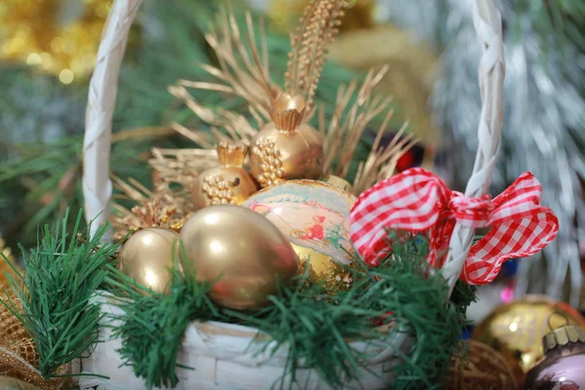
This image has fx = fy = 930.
Question: So how far away from us is the gold bauble at (237,255) in this picture? I need it in millimeters. Format: JSON
Answer: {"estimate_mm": 429}

Question: Work out how far the painted ornament ball at (309,218) is from the camera's viewpoint. I need it in millimeters. Format: JSON
Answer: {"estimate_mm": 492}

Question: Guess how far the checkered ribbon is from the lens. I need it in millimeters. Format: JSON
Answer: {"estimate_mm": 461}

Question: I need to know which is nearer the camera, pixel (456,52) or pixel (332,276). Format: JSON
Answer: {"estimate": "pixel (332,276)"}

Question: What margin of depth does pixel (452,116) have over pixel (417,214)? I need it in millimeters. Format: JSON
Answer: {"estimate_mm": 283}

